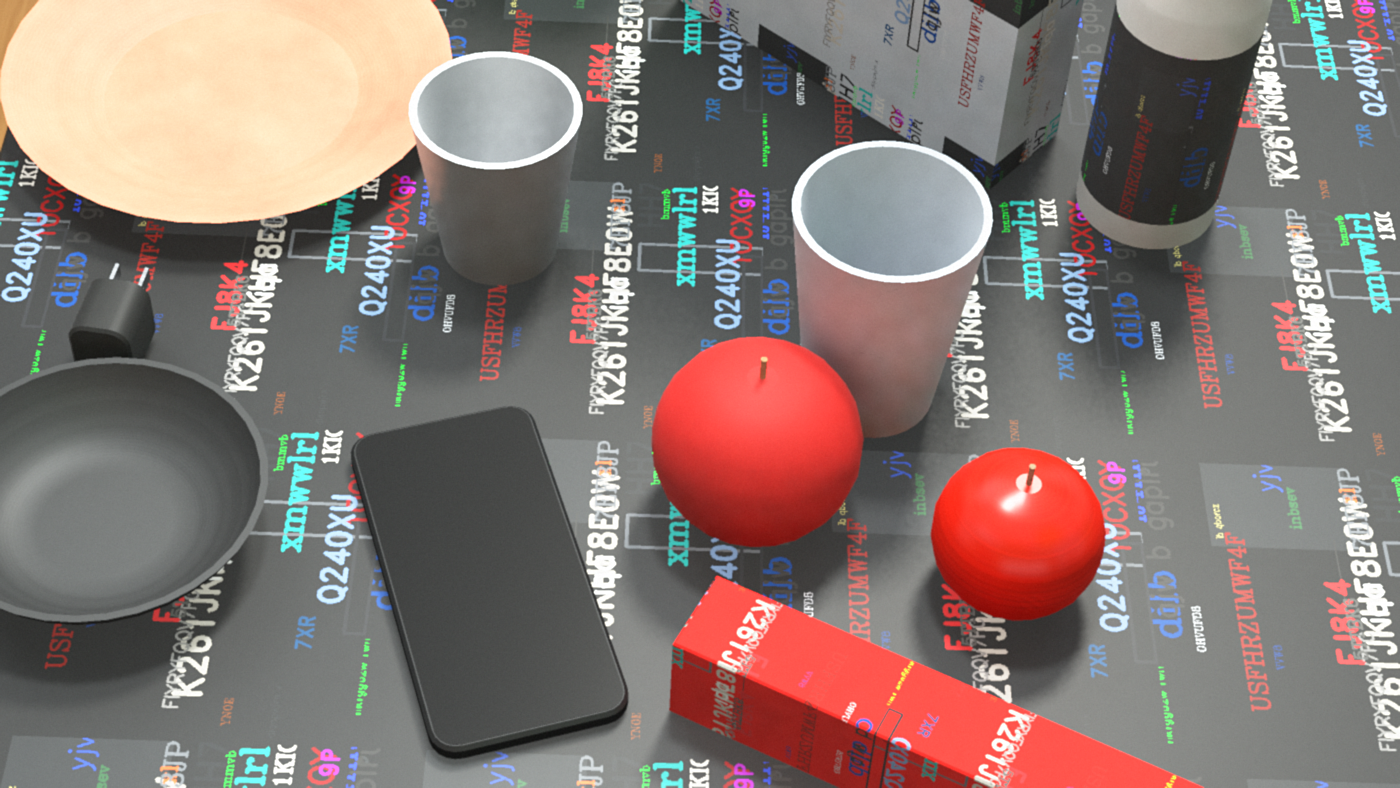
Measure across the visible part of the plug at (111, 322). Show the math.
Physical span ≈ 3.4 cm
Endpoints: (110, 277), (113, 357)
Span in pixels = √((113 - 110)² + (357 - 277)²) = 80 px
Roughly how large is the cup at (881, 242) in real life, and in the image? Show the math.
Physical span ≈ 9.6 cm
Endpoints: (837, 372), (915, 145)
Span in pixels = √((915 - 837)² + (372 - 145)²) = 240 px
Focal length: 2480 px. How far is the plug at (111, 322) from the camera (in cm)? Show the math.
Depth = focal length · physical span / span in pixels = 2480 · 3.4 / 80 = 105.4 cm
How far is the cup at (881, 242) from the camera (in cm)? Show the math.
Depth = focal length · physical span / span in pixels = 2480 · 9.6 / 240 = 99.2 cm
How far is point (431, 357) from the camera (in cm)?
104.5
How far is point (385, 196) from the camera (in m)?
1.11
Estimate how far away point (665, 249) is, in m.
1.09
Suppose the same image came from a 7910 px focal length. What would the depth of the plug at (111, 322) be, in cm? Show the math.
Depth = focal length · physical span / span in pixels = 7910 · 3.4 / 80 = 336.2 cm
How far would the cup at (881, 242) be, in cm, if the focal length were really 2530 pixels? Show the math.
Depth = focal length · physical span / span in pixels = 2530 · 9.6 / 240 = 101.2 cm
